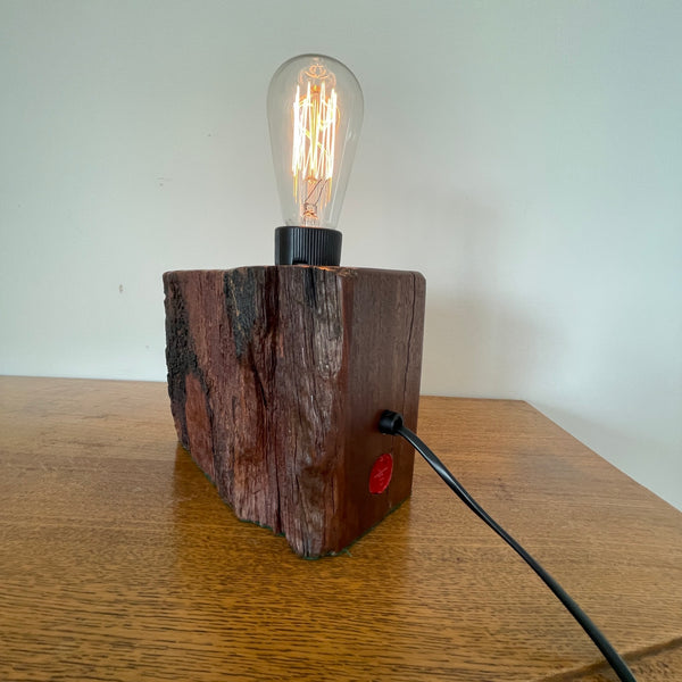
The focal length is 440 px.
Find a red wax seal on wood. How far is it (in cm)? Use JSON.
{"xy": [381, 474], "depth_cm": 23.8}
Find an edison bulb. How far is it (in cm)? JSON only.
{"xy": [313, 136], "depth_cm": 30.9}
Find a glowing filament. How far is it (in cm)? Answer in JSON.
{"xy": [313, 149], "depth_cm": 31.0}
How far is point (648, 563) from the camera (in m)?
0.222
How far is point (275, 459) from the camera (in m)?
0.225
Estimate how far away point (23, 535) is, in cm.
22.5
